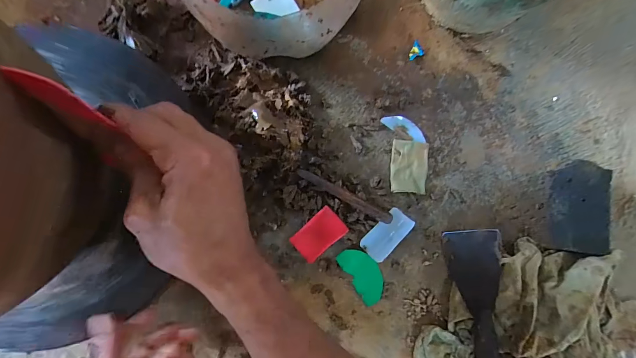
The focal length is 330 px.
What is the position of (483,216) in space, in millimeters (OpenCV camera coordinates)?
(245, 55, 482)

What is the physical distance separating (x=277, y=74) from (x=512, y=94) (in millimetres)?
362

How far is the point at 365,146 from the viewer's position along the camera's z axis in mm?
474

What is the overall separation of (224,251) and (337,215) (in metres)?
0.25

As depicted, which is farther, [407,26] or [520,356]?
[407,26]

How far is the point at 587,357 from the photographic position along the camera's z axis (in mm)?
391

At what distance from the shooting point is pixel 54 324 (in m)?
0.34

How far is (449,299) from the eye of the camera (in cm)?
45.5

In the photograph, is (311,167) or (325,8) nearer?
(325,8)

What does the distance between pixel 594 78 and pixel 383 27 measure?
1.155ft

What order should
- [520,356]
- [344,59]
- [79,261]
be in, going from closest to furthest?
1. [79,261]
2. [520,356]
3. [344,59]

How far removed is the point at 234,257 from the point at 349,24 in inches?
16.01

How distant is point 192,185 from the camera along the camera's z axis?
0.658 feet

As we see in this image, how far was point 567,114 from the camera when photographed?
0.51 m

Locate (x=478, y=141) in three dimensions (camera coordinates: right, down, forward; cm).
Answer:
(24.3, -5.7, 49.3)

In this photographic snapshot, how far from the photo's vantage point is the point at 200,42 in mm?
471

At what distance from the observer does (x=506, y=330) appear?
1.363 feet

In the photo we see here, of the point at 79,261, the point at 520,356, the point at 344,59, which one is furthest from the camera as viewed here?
the point at 344,59

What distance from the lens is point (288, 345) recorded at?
9.12 inches

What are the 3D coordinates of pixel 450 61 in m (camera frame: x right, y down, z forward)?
(0.203, -0.181, 0.499)

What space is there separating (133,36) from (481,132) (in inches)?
20.15

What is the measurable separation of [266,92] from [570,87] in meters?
0.47

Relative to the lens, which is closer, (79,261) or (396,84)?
(79,261)
